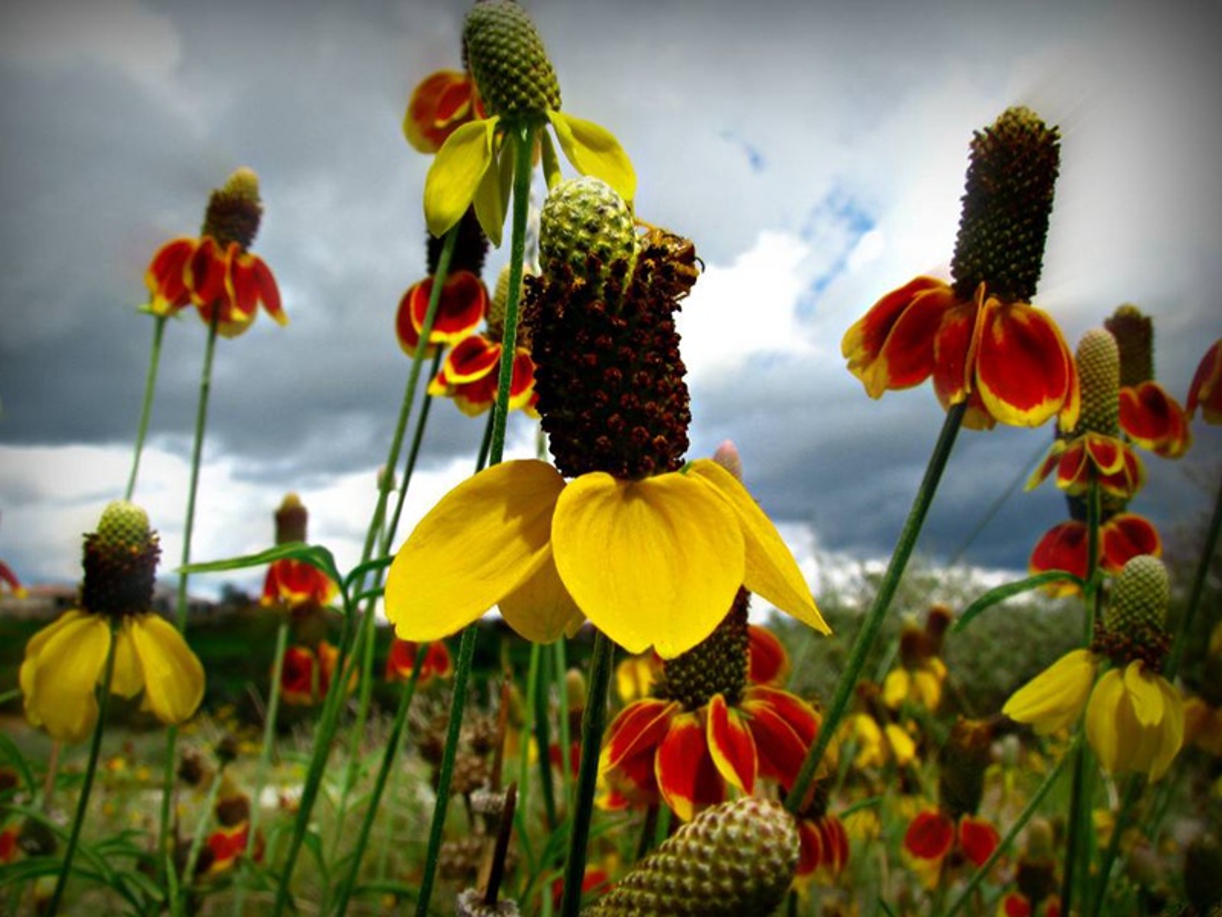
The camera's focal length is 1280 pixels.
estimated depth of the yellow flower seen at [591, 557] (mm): 118
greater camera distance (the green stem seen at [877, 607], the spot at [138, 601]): spot at [138, 601]
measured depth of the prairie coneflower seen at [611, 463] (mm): 130
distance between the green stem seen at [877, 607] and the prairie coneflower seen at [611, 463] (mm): 55
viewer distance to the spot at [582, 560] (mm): 118
